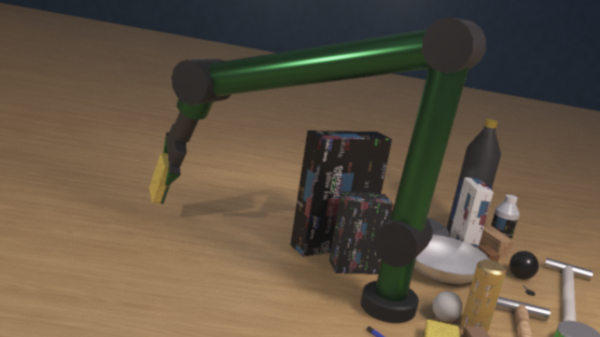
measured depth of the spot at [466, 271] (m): 1.26
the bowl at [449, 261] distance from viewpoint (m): 1.30
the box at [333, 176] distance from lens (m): 1.21
